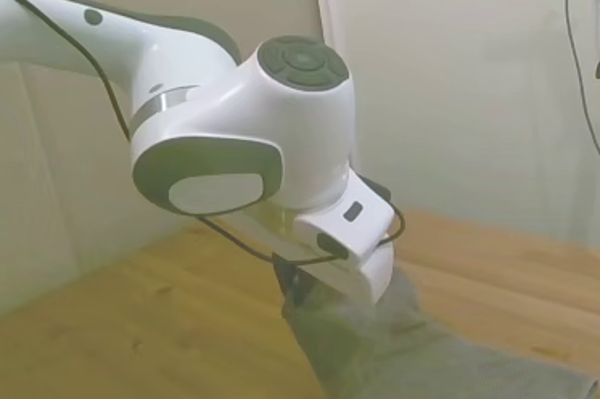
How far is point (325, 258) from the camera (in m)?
0.599
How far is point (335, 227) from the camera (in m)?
0.546
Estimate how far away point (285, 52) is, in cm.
47.7
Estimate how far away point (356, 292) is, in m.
0.604
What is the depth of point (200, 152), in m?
0.451
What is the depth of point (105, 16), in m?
0.499
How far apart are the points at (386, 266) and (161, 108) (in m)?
0.256
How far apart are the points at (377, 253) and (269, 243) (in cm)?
12.7
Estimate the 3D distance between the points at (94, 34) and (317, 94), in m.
0.186
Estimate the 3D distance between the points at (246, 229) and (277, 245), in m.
0.039
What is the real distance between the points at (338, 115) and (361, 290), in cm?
20.4
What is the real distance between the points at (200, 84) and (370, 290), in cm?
24.7
